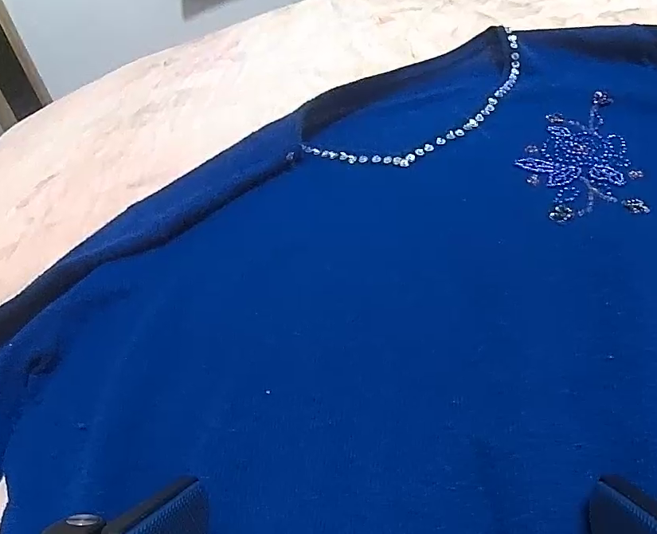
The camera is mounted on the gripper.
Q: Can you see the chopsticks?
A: Nope.
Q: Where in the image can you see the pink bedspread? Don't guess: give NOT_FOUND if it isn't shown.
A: <87, 144>
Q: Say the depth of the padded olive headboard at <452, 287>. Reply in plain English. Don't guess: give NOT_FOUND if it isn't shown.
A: NOT_FOUND
